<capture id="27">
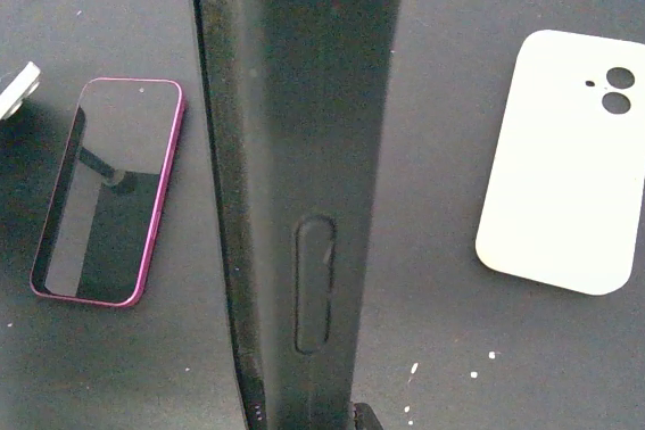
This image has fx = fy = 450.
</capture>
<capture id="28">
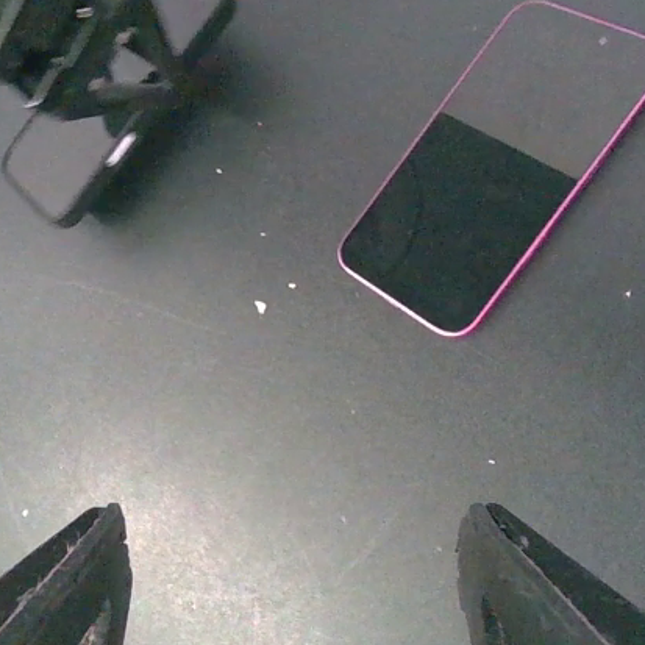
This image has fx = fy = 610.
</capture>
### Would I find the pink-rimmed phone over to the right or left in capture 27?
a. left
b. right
a. left

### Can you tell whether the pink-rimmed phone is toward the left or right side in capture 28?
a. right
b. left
a. right

